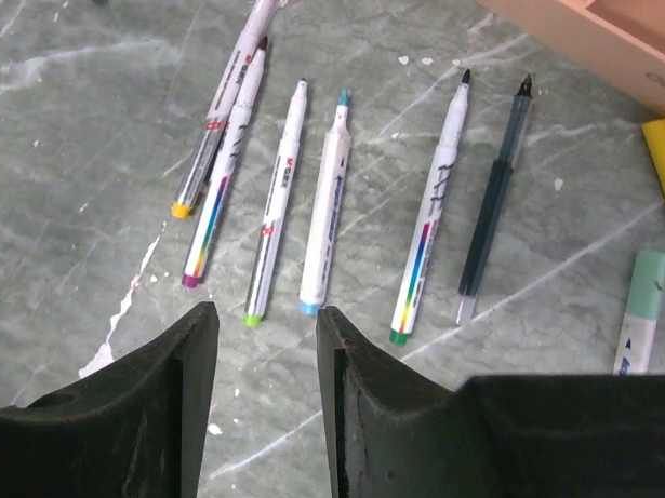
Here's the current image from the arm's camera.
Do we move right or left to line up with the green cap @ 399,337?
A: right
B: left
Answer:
A: right
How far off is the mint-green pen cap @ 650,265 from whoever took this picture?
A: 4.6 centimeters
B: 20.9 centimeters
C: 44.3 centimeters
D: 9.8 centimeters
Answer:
B: 20.9 centimeters
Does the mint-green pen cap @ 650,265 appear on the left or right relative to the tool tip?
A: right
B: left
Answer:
A: right
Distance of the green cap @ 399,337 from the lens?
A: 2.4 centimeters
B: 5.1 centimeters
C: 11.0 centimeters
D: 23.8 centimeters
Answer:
D: 23.8 centimeters
